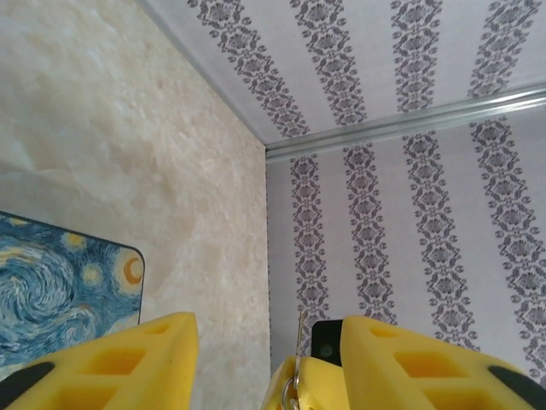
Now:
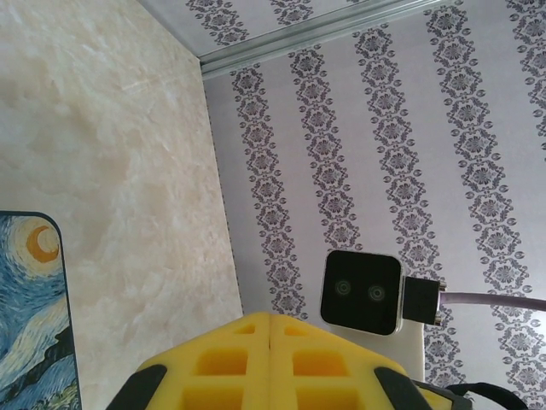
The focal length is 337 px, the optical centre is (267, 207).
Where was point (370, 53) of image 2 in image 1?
[417, 154]
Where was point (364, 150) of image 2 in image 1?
[407, 241]
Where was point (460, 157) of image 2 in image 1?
[504, 259]
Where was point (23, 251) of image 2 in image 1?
[121, 272]
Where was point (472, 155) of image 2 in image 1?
[517, 258]
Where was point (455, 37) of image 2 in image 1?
[499, 147]
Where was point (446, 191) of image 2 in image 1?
[489, 291]
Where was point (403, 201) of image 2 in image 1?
[443, 295]
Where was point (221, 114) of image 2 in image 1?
[277, 194]
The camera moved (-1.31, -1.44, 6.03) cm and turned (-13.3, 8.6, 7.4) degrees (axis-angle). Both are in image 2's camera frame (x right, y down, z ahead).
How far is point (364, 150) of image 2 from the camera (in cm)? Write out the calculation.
Same point in image 1: (407, 241)
Lens distortion: small
With the camera's turn undone = (407, 241) rotated by (13.3, -8.6, -7.4) degrees = (350, 148)
Shift in x = 350 - 364 = -14 px
Pixels from centre = 350 - 267 = 83 px
Depth = (focal length * move right - pixels from centre * move ahead) / shift = (337 * (-1.31) - 83 * 6.03) / (-14) = (-441.47 - 500.49) / (-14) = -941.96 / (-14) = 67.3 cm
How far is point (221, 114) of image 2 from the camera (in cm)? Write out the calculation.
Same point in image 1: (277, 194)
Lens distortion: small
With the camera's turn undone = (277, 194) rotated by (13.3, -8.6, -7.4) degrees = (218, 115)
Shift in x = 218 - 221 = -3 px, too small to triangulate
Depth by eye ~ 74.0 cm
